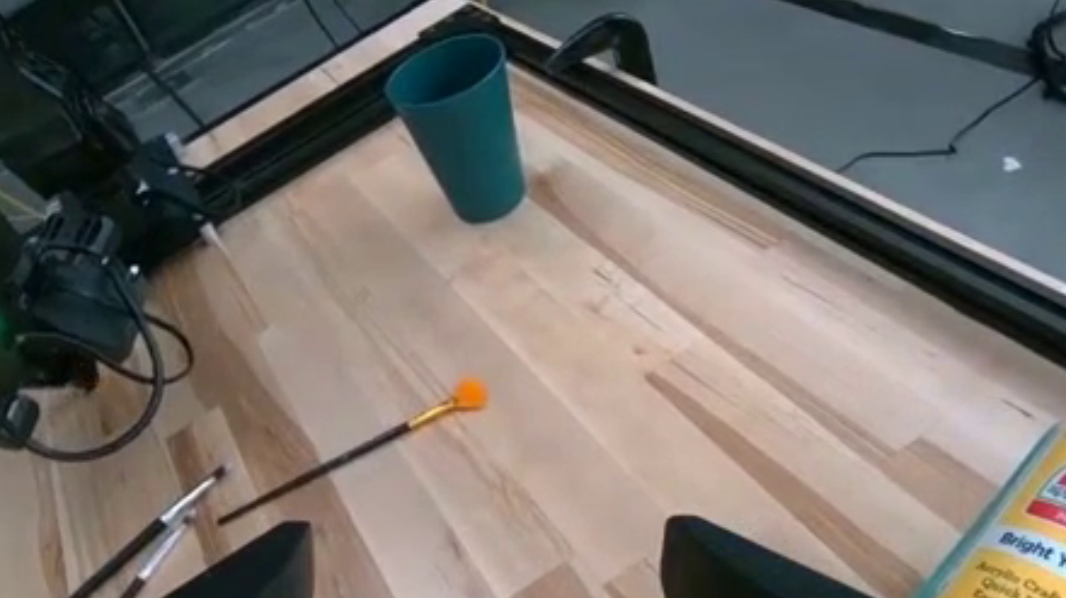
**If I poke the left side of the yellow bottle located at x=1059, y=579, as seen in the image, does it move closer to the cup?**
no

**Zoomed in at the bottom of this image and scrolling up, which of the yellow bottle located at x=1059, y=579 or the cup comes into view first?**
the yellow bottle

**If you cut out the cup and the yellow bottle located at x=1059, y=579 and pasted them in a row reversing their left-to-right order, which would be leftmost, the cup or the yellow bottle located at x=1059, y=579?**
the yellow bottle

